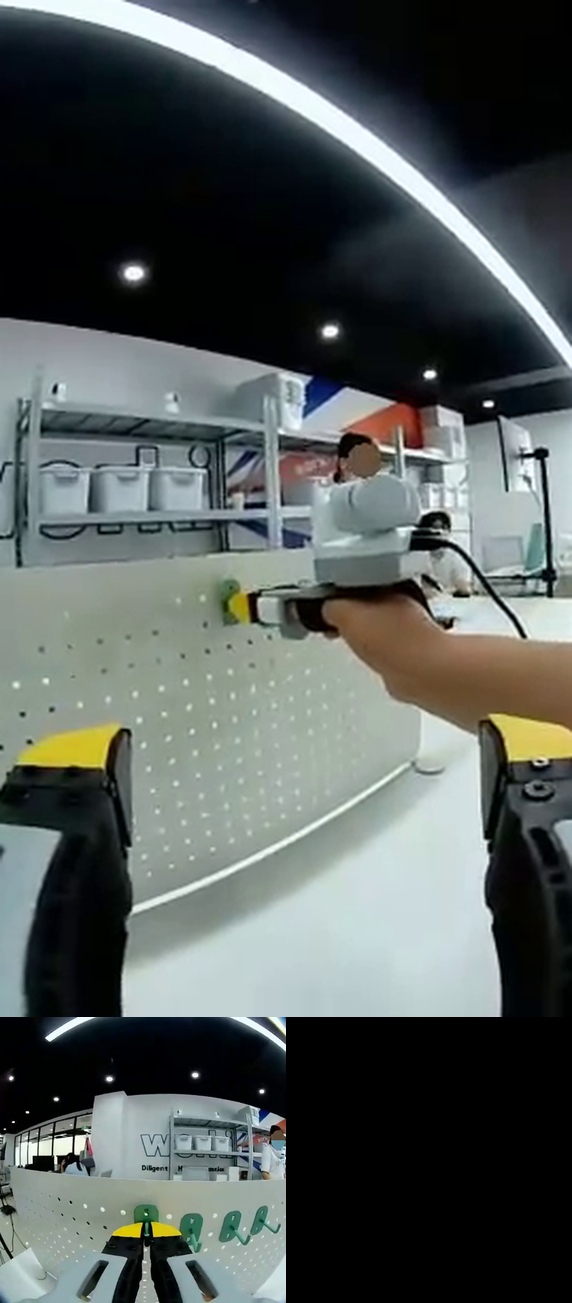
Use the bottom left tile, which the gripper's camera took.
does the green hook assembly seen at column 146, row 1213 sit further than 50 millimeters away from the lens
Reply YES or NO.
YES

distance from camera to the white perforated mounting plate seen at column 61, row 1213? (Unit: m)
0.150 meters from the camera.

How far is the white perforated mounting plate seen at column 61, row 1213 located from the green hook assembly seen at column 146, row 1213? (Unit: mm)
134 millimeters or so.

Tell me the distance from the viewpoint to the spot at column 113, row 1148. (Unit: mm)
I'd say 2420 millimeters.

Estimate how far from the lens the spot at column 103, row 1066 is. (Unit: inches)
It's about 81.5 inches away.

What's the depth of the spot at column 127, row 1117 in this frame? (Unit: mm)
Its depth is about 2646 millimeters.

